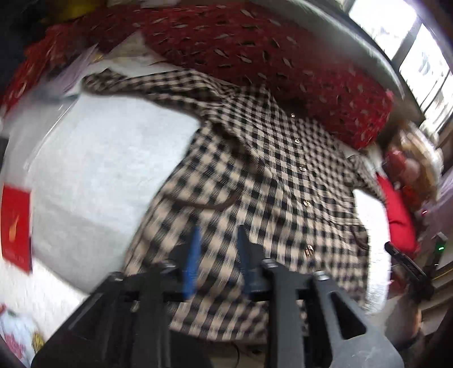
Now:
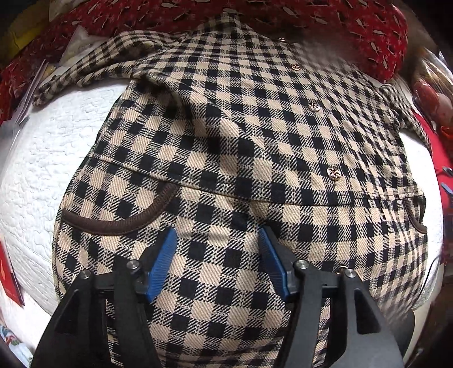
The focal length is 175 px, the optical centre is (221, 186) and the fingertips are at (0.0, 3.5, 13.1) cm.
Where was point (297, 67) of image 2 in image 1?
[298, 141]
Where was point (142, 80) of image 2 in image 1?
[216, 125]
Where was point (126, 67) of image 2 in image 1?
[200, 107]
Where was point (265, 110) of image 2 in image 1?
[279, 166]
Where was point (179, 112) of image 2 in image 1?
[240, 156]
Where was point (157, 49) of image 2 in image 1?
[219, 100]
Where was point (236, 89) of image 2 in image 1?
[266, 150]
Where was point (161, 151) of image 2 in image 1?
[231, 174]
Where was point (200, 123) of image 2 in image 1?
[254, 166]
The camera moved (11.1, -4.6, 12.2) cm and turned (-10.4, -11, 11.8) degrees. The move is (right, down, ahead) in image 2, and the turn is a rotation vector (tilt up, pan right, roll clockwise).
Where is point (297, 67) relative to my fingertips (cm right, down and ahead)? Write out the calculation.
Same point in image 1: (298, 141)
Lens distortion: too large to triangulate
Depth ~ 20.2 cm
Right of the camera ~ 11.7 cm
Down from the camera ~ -18.2 cm
From the fingertips = (right, down, depth) - fingertips = (11.7, -18.2, 20.2) - (0.0, 3.5, 13.1) = (11.7, -21.7, 7.1) cm
Between the fingers? no
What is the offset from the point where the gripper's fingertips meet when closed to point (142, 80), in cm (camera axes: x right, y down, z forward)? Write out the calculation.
Same point in image 1: (216, 125)
Lens distortion: too large to triangulate
Depth ~ 16.0 cm
Right of the camera ~ -9.1 cm
Down from the camera ~ -12.4 cm
From the fingertips = (right, down, depth) - fingertips = (-9.1, -12.4, 16.0) - (0.0, 3.5, 13.1) = (-9.1, -15.9, 2.9) cm
Between the fingers? no
